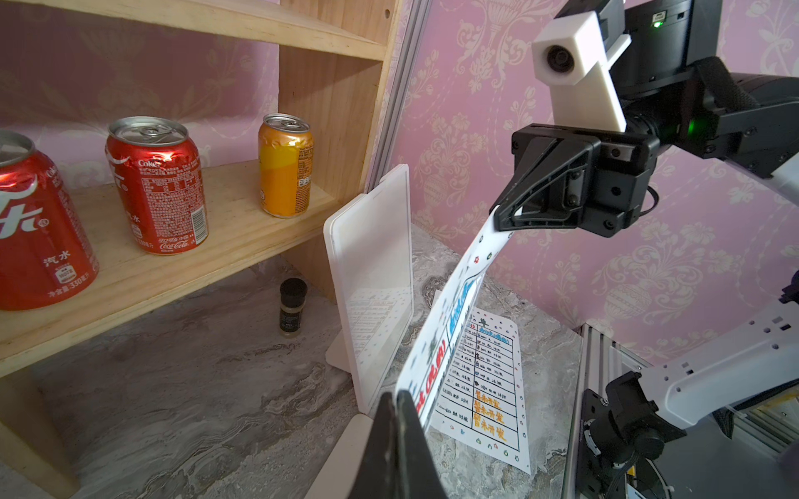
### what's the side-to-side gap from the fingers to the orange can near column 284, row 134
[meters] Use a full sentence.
Measured sideways from the fingers, the position of the orange can near column 284, row 134 is 0.129 m left.

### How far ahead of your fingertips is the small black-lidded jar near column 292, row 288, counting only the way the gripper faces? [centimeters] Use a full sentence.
For the fingertips to be even with the small black-lidded jar near column 292, row 288, the arm must advance 30.8 cm.

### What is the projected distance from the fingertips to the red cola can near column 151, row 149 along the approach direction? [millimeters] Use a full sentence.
For the fingertips to be even with the red cola can near column 151, row 149, the arm must advance 176 mm.

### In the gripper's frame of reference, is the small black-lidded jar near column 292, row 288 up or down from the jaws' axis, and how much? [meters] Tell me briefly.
The gripper should go 0.171 m down.

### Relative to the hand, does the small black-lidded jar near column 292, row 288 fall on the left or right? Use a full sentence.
For alignment with the small black-lidded jar near column 292, row 288, the direction of travel is left.

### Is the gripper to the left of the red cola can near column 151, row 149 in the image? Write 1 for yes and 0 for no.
0

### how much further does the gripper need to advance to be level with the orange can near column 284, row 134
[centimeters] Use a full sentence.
Along the tool axis, the orange can near column 284, row 134 sits beyond the tool tip by 27.9 cm.

